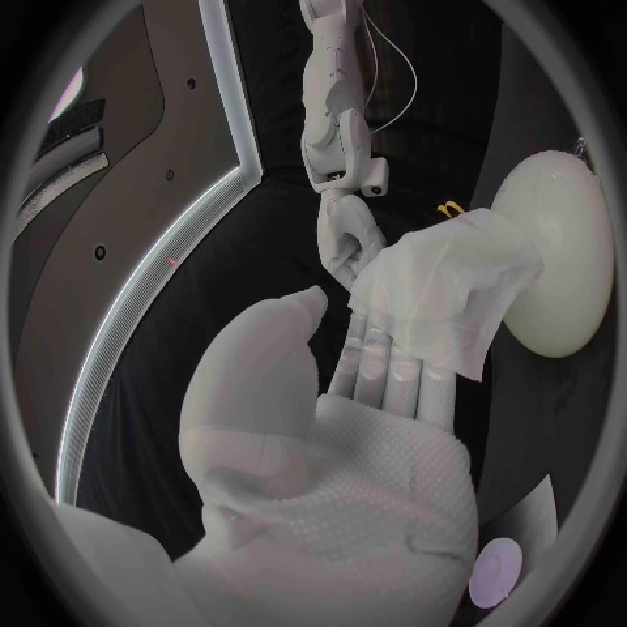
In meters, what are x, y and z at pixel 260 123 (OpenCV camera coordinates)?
(-0.438, -1.218, 1.061)

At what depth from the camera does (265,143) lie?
3.815 feet

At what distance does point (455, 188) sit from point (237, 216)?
1412mm

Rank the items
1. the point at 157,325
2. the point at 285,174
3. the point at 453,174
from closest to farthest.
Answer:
the point at 453,174 < the point at 157,325 < the point at 285,174

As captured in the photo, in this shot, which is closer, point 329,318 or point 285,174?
point 329,318

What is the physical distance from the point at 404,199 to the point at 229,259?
42.90 inches

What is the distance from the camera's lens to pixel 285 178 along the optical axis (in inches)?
49.59

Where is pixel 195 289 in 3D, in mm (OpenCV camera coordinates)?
(-740, -126, 942)

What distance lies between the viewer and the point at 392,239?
2.781ft

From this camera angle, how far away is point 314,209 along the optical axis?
3.422ft

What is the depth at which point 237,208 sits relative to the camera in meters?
1.23

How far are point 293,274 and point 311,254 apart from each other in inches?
5.27

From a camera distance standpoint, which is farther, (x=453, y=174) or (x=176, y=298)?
(x=176, y=298)

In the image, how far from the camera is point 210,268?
3.249 feet

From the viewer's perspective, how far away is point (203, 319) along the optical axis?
2.762 feet

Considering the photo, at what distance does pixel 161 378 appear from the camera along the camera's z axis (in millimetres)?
734

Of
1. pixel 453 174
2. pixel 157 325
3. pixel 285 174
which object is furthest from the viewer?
pixel 285 174

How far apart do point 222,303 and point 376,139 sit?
1126 mm

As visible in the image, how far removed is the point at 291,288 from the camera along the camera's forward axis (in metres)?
0.82

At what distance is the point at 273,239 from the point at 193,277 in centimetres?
56.7

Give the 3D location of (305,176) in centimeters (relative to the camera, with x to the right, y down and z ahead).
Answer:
(-7.9, -81.2, 115.8)

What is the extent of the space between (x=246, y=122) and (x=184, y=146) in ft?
1.71

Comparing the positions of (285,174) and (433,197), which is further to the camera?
(285,174)
